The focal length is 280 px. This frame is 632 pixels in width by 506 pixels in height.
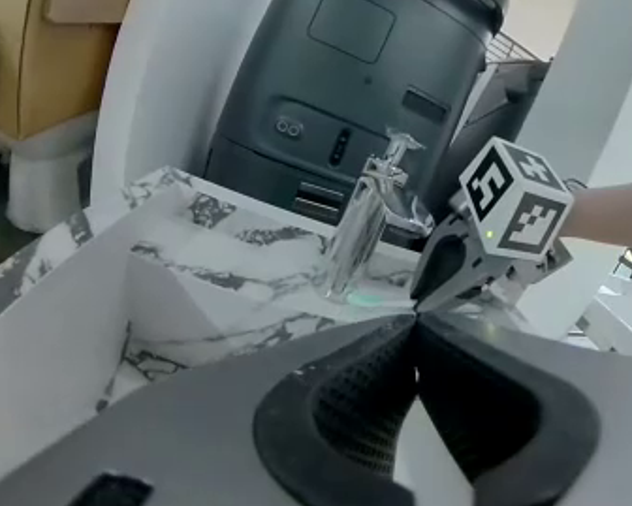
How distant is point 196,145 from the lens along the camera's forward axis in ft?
2.770

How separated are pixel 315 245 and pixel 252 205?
81 millimetres

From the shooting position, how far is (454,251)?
0.922 ft

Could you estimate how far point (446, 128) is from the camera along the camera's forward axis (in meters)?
0.564

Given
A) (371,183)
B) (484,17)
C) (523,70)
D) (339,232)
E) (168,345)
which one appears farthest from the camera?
(523,70)

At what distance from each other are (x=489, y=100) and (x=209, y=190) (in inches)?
35.76

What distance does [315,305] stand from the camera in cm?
28.5

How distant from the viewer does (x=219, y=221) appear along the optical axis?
1.056ft

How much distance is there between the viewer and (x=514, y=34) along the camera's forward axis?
3344 millimetres

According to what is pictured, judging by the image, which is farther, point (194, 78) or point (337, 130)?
point (194, 78)

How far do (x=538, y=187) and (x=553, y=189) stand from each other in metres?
0.018

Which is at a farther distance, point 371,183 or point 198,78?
point 198,78

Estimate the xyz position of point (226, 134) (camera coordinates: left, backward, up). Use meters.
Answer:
(0.211, -0.618, 0.253)

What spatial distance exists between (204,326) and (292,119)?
0.437 m

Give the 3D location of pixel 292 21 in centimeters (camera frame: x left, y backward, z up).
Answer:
(7.9, -46.7, 45.1)

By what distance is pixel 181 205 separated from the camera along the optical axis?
0.314m

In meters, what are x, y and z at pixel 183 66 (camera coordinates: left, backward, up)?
(0.331, -0.569, 0.394)

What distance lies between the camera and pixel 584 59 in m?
0.278

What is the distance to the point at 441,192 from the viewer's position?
0.937m

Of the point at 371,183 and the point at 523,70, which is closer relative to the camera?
the point at 371,183

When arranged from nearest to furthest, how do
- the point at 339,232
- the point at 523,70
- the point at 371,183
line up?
the point at 371,183, the point at 339,232, the point at 523,70

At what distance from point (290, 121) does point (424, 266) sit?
1.394 ft

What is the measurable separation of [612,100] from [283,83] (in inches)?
24.21
